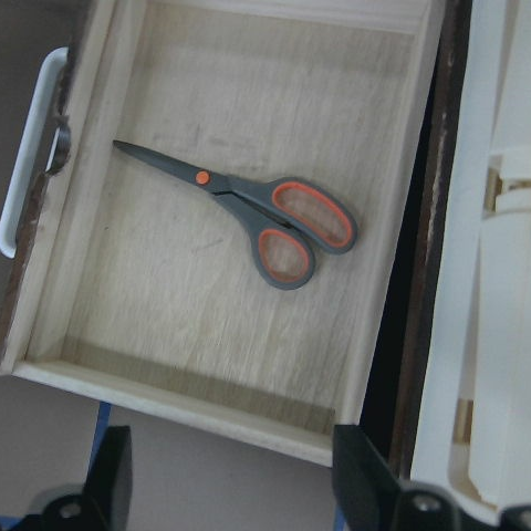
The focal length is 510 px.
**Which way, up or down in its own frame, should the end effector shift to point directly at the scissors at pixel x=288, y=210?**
Shift up.

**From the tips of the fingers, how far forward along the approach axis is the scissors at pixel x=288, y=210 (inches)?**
About 8.7 inches.

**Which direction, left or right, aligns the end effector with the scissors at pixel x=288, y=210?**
Easy: right.

